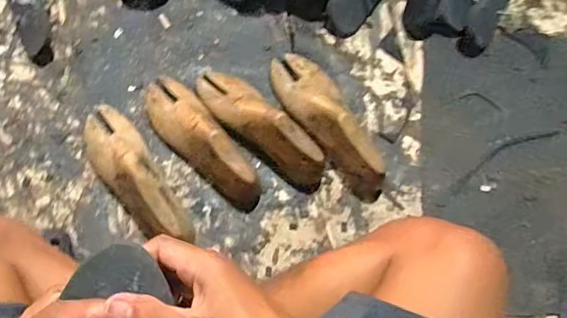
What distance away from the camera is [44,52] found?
69.5cm

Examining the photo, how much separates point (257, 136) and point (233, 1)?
10.31 inches

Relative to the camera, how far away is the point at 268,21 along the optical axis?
77.6cm

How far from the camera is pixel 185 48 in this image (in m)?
0.738

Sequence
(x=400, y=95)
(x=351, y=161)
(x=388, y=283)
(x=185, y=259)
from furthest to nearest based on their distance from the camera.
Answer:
(x=400, y=95), (x=351, y=161), (x=388, y=283), (x=185, y=259)

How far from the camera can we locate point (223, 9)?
774mm

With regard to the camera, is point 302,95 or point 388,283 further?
point 302,95

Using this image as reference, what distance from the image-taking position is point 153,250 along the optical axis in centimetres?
35.2

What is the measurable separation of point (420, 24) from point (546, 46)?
0.605 feet

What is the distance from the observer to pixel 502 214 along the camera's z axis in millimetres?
732

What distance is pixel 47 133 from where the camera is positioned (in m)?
0.659

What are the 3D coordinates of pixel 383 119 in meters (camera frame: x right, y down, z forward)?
(0.145, -0.061, 0.755)

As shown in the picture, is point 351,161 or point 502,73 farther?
point 502,73

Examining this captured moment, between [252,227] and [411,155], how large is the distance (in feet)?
0.856

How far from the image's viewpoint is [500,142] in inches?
30.12

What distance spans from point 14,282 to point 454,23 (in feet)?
2.271

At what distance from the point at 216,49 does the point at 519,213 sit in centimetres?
50.1

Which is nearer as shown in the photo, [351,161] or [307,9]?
[351,161]

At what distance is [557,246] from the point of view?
0.719 meters

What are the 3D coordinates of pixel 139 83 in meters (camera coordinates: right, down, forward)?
(-0.225, -0.118, 0.704)

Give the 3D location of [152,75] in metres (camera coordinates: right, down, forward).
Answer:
(-0.207, -0.132, 0.712)

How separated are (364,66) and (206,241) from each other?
1.199ft

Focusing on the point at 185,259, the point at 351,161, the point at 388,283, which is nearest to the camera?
the point at 185,259
